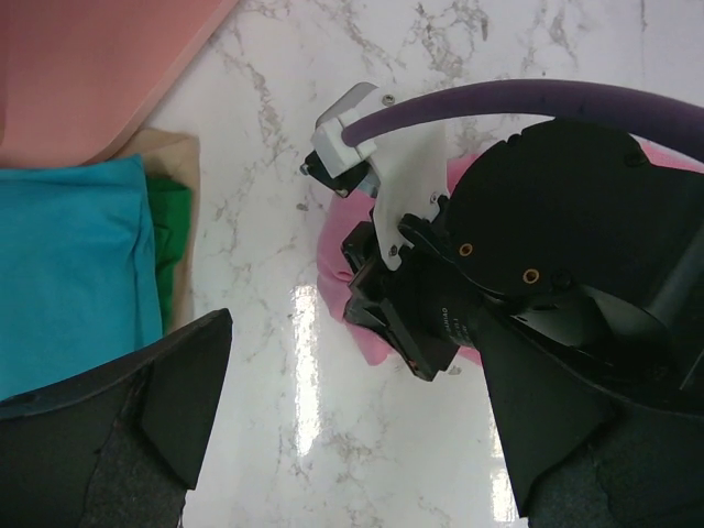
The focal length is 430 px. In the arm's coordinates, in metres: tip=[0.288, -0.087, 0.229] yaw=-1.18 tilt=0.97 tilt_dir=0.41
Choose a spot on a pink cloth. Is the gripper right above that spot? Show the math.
Pink cloth: pixel (345, 213)
Spot straight below the gripper: (363, 310)
Offset right in the image ≈ -0.013 m
Offset up in the image ≈ 0.073 m
Image right, in the arm's axes = (cos(yaw), sin(yaw)) = (cos(-1.18), sin(-1.18)) = (0.381, -0.925)
Image up, in the arm's axes = (-sin(yaw), cos(yaw)) = (0.925, 0.381)
Move = offset right × image right + offset up × image up = -0.013 × (0.381, -0.925) + 0.073 × (0.925, 0.381) = (0.063, 0.040) m
Goal = tip + move = (0.288, -0.087) + (0.063, 0.040) = (0.351, -0.047) m
Distance to move = √(0.063² + 0.040²) = 0.075 m
Lined up (within 0.02 m)? 0.075 ≥ 0.02, so no
